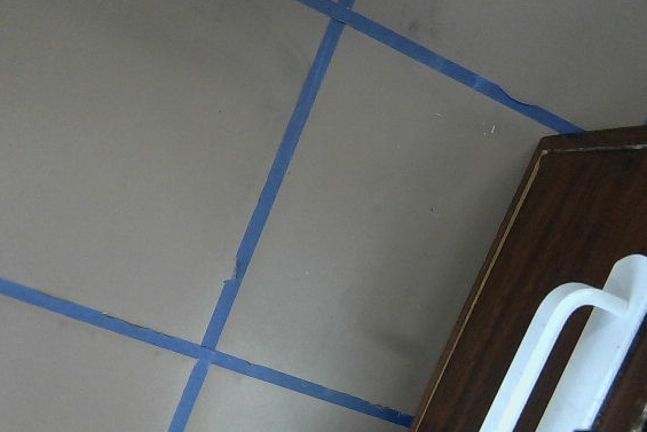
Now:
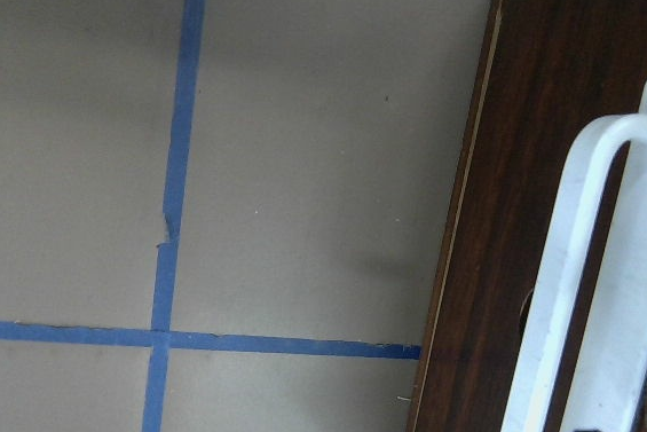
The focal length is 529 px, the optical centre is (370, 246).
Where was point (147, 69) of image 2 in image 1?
[255, 149]
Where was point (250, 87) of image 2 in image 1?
[328, 178]
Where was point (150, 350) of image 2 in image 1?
[196, 361]
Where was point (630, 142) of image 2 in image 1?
[591, 306]
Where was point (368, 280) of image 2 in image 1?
[382, 349]
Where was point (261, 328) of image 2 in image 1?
[286, 367]
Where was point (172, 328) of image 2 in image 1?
[217, 348]
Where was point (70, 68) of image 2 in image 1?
[200, 137]
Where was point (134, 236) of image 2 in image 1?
[210, 270]
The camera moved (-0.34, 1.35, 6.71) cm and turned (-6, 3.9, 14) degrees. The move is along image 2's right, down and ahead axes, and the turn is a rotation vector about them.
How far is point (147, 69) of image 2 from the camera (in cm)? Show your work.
In image 1: (255, 149)
Lens distortion: small
Without the rotation = (255, 149) rotated by (6, -3.9, -14) degrees = (186, 125)
Disparity in y = 125 − 69 = 56 px
Pixels from centre = 125 − 246 = -121 px
Depth = (focal length × move down − pixels from centre × move ahead) ÷ disparity = (529 × 1.35 − (-121) × 6.71) ÷ 56 = (714.15 − (-811.91)) ÷ 56 = 1526.06 ÷ 56 = 27.3 cm
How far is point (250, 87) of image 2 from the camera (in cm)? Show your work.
In image 1: (328, 178)
Lens distortion: small
Without the rotation = (328, 178) rotated by (6, -3.9, -14) degrees = (268, 137)
Disparity in y = 137 − 87 = 50 px
Pixels from centre = 137 − 246 = -109 px
Depth = (focal length × move down − pixels from centre × move ahead) ÷ disparity = (529 × 1.35 − (-109) × 6.71) ÷ 50 = (714.15 − (-731.39)) ÷ 50 = 1445.54 ÷ 50 = 28.9 cm
